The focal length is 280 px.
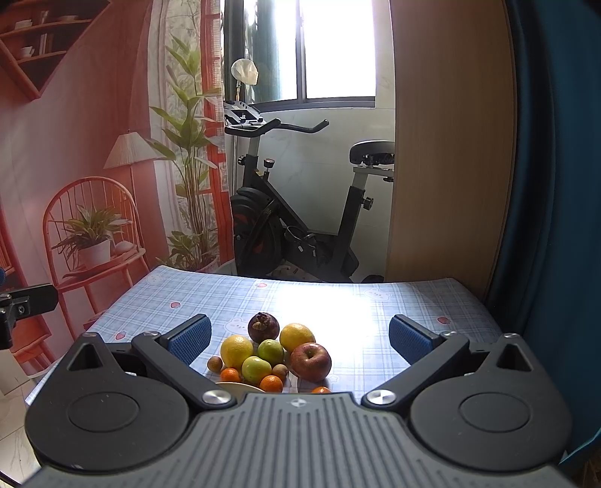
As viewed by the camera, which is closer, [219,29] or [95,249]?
[95,249]

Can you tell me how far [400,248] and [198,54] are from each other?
1178mm

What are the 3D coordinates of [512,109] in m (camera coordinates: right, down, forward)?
(0.506, -0.326, 0.453)

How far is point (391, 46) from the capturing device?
1063 millimetres

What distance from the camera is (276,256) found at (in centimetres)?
147.7

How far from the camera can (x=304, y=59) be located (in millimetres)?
1429

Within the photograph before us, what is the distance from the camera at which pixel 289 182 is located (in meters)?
1.625

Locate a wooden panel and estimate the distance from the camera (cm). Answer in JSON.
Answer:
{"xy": [450, 149], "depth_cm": 58.5}

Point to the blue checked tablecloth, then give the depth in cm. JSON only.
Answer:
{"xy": [360, 300], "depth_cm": 63.2}

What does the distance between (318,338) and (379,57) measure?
1.316m

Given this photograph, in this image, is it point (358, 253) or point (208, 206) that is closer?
point (208, 206)

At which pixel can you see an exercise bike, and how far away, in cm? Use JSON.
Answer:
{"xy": [257, 224], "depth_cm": 143.6}

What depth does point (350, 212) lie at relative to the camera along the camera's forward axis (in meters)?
1.155

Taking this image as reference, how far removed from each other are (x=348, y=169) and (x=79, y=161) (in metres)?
1.255

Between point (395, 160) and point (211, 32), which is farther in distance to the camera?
point (211, 32)

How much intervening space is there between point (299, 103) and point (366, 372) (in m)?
1.543

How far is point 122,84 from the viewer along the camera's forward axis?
2.531 ft

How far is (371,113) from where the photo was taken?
122.4 centimetres

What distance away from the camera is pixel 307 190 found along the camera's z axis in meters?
1.596

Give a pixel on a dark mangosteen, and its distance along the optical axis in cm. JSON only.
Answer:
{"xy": [263, 327], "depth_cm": 48.6}

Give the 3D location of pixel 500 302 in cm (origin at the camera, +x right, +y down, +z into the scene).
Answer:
(53.7, 14.6, 59.4)

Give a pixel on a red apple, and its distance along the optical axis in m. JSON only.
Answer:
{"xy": [311, 361], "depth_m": 0.401}
